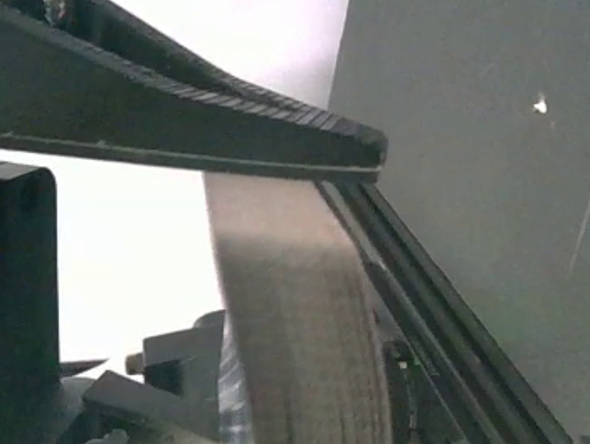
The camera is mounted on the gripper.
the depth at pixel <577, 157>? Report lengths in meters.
0.263 meters.
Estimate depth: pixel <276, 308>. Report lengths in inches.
2.8 inches.
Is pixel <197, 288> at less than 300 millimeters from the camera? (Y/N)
N.
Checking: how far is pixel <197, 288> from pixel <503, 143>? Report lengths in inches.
17.4 inches.
